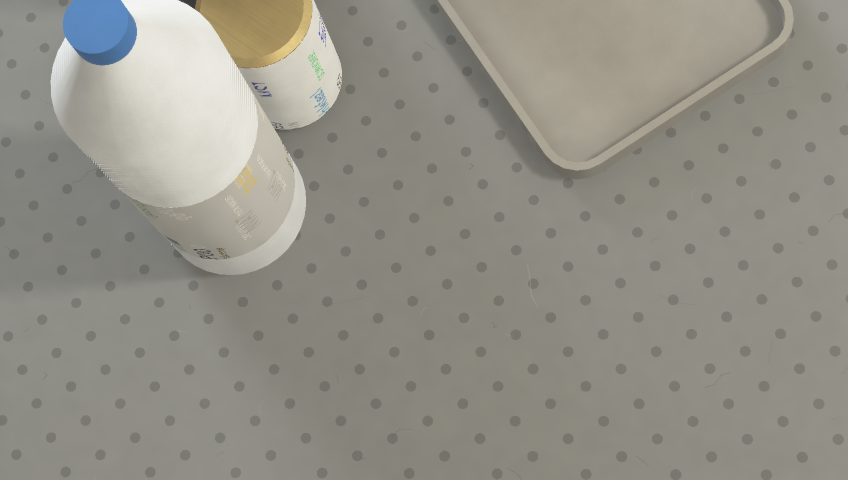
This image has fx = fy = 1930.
What's the depth of the bottle @ (177, 131) in this frame? Tell me briefly.
Close to 91.6 centimeters.
What's the 3D distance the spot at (575, 94) to the spot at (129, 93)? Tell me briefly.
Around 34.6 centimeters, point to point.
depth from camera for the can @ (280, 55)
Tell me briefly.
It's roughly 105.3 centimeters from the lens.
